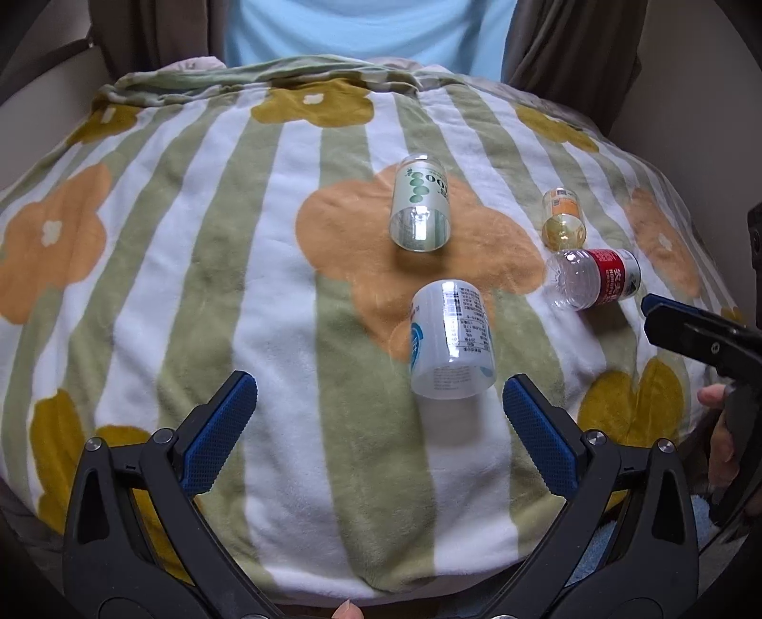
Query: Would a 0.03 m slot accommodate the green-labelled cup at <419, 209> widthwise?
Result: No.
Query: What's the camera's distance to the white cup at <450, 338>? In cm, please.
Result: 18.3 cm.
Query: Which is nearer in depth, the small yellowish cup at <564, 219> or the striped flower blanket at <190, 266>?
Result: The striped flower blanket.
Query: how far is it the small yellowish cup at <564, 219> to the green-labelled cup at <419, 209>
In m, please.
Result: 0.191 m.
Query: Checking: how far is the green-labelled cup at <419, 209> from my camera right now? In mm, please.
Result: 263 mm.
